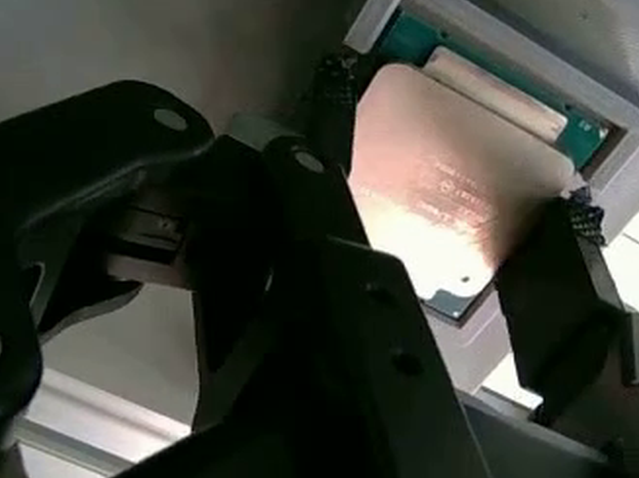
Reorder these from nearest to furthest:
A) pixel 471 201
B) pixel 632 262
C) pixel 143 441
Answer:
pixel 471 201, pixel 632 262, pixel 143 441

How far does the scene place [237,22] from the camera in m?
0.148

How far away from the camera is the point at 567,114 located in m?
0.139

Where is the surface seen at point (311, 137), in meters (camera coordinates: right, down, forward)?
(-0.001, -0.016, 0.121)

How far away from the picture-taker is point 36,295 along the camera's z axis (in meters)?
0.092

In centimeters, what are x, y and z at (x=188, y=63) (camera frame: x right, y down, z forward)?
(-2.5, -3.4, 15.3)

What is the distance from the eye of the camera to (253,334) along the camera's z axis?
0.096 meters

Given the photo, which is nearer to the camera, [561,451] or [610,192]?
[561,451]

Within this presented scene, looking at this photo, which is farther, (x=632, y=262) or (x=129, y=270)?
(x=632, y=262)

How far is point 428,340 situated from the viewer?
8.3 cm

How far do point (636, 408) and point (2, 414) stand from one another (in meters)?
0.072

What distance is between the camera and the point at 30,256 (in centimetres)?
8.8

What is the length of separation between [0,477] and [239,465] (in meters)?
0.020

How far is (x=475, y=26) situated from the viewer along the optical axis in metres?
0.131

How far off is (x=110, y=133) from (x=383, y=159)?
57 millimetres

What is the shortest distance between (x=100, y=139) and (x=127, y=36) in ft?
0.198

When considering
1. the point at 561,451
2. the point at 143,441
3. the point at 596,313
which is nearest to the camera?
the point at 561,451

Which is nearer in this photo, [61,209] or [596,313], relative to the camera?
[61,209]

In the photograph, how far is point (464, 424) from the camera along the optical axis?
75 millimetres

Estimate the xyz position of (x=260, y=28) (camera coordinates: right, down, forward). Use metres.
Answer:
(-0.011, -0.040, 0.148)

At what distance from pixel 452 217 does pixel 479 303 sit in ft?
0.078

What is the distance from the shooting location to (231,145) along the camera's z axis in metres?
0.115
